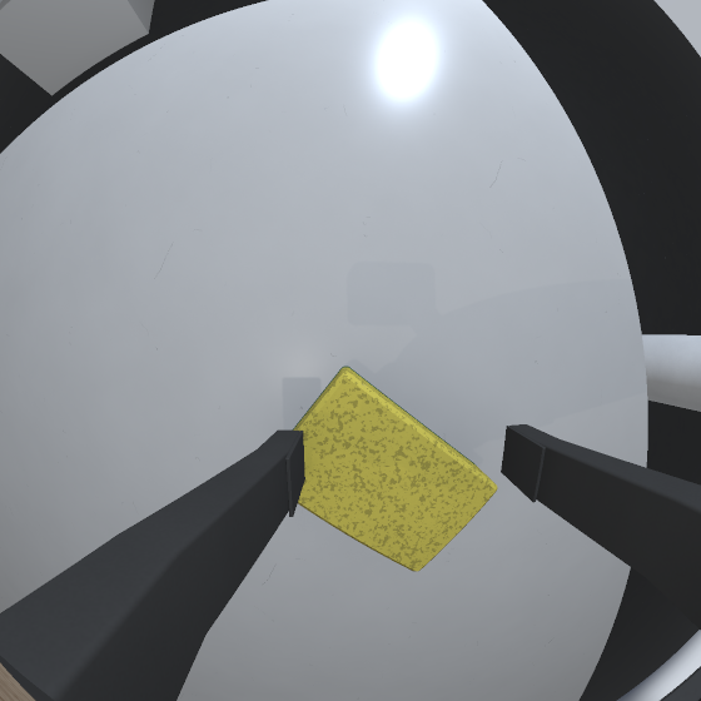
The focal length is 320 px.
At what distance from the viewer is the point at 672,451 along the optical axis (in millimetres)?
836

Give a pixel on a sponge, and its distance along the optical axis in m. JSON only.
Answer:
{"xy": [386, 473], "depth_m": 0.127}

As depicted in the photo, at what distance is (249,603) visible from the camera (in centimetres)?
16.2

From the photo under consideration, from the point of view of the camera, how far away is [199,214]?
0.499 feet

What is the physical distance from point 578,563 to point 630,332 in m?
0.18

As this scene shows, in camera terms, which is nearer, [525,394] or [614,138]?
[525,394]

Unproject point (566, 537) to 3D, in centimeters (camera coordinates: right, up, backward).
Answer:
(15.4, -13.4, -16.6)

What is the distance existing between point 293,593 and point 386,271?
0.20 metres

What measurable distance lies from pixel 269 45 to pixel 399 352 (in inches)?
8.96

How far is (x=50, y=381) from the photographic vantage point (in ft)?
0.50

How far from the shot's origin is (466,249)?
0.16 m

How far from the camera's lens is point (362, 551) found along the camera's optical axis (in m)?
0.16

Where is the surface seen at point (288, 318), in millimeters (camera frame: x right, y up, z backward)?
(-30, 16, -156)

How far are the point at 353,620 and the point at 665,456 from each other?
1.50 m

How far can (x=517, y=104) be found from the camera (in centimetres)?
15.3

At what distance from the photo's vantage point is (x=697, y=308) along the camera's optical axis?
0.82 meters

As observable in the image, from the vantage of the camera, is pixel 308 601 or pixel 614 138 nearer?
pixel 308 601

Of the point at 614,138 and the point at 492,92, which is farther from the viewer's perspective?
the point at 614,138
